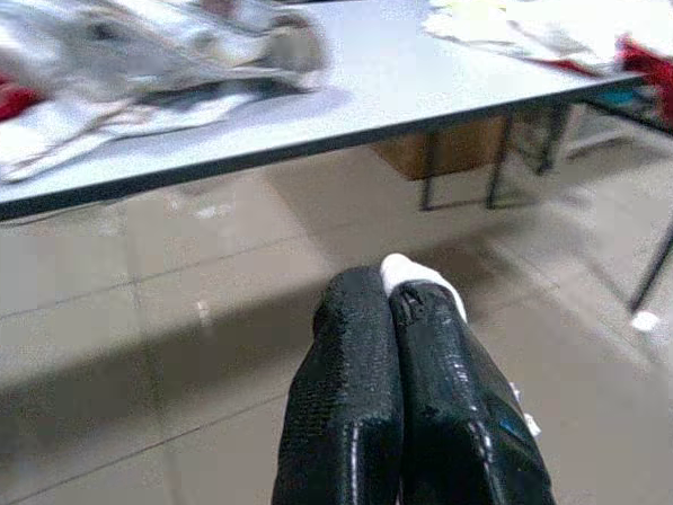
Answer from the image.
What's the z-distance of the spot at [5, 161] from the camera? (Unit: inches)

14.6 inches

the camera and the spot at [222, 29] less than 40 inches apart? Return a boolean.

True

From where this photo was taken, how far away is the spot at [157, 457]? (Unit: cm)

89.1 centimetres

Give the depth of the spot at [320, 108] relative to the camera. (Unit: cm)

50.3 centimetres

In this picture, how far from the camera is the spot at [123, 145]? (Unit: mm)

426 millimetres

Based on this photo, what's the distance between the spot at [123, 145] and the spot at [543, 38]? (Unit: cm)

59.0 centimetres

